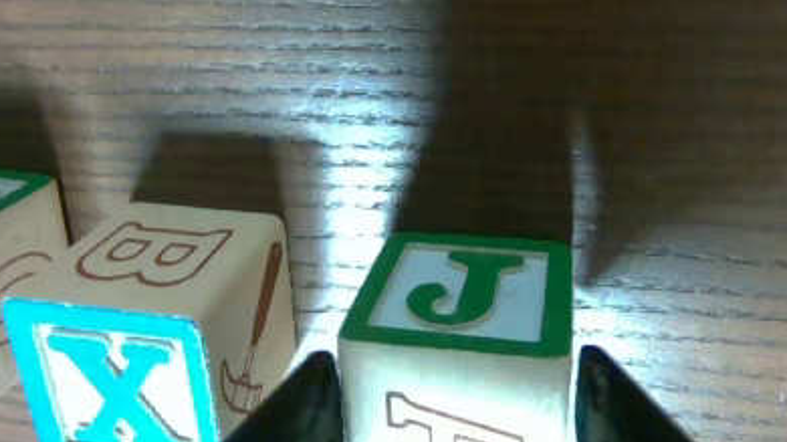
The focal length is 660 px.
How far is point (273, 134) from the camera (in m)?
0.105
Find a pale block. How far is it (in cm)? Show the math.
Position in the image: (459, 321)
Edge pixels: (344, 378), (568, 385)
Span in pixels = √((568 − 344)² + (385 − 378)²) = 224 px
True span ≈ 2.9 cm
Distance = focal length × true span ÷ span in pixels = 660 × 2.9 ÷ 224 = 8.5 cm
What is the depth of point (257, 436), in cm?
6.7
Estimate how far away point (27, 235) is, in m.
0.107
